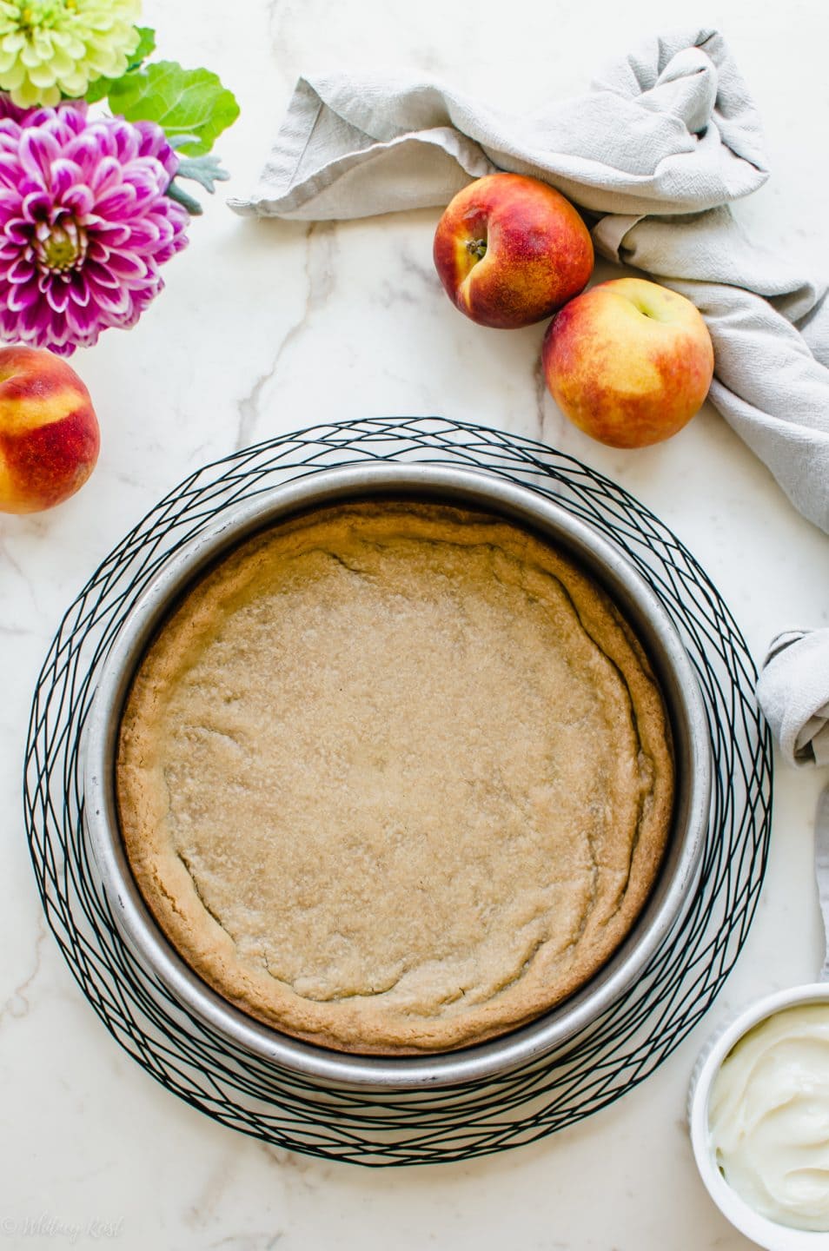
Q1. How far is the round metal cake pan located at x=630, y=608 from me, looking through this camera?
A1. about 60.7 cm

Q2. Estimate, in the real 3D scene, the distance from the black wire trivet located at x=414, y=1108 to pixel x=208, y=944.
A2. about 11.7 cm

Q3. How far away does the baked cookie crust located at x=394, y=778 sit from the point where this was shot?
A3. about 62.7 cm

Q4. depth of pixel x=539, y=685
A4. about 63.1 cm

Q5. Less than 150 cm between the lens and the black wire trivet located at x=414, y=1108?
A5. yes

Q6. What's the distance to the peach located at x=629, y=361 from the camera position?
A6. about 59.4 cm

